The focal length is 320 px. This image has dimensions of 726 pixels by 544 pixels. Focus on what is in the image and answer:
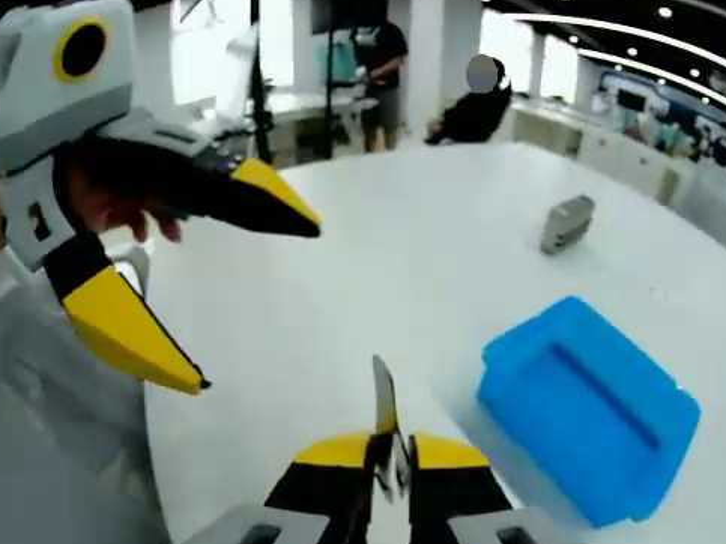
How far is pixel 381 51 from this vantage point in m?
1.938

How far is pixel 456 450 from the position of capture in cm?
8.5

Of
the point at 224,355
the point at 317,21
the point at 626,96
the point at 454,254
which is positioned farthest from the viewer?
the point at 626,96

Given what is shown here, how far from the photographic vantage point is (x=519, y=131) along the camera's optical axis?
271.6 centimetres

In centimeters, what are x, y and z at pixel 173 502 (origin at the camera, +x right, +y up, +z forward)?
(-14.0, -16.1, 15.1)

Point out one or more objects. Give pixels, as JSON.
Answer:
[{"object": "tweezers", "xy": [382, 397]}]

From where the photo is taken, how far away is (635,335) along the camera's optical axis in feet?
0.845

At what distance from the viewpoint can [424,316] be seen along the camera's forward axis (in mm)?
305

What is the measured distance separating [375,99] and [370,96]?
45mm

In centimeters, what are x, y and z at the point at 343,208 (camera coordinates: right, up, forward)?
(-3.2, 10.3, 50.6)

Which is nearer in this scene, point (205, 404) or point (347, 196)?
point (205, 404)

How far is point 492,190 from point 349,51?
136.3 centimetres

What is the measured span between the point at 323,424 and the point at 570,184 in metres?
0.758

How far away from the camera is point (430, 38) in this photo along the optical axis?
3.026m

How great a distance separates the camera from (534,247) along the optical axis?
0.406 meters

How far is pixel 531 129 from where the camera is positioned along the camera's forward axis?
272.1 centimetres

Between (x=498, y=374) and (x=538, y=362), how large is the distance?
0.085 m

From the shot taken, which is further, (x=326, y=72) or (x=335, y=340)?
(x=326, y=72)
